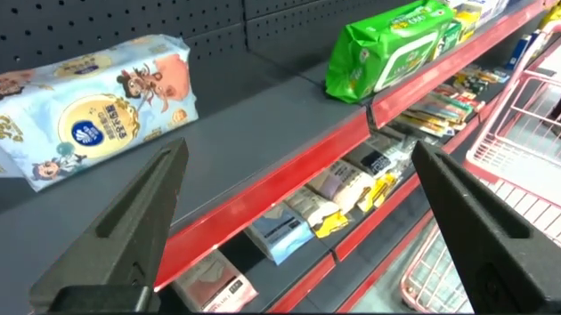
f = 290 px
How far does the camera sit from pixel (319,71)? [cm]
~53.7 centimetres
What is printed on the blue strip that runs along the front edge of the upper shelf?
The strip along the front edge of the upper shelf is red, not blue, and no printing can be made out on it.
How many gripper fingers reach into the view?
Two gripper fingers reach into the view.
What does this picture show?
A dark two-fingered gripper faces store shelves holding soft packaged goods, with a wire shopping cart off to the right.
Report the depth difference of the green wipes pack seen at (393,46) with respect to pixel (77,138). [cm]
~5.5 centimetres
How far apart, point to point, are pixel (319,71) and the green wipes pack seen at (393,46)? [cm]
~17.3 centimetres
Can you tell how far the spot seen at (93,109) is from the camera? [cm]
~32.3 centimetres
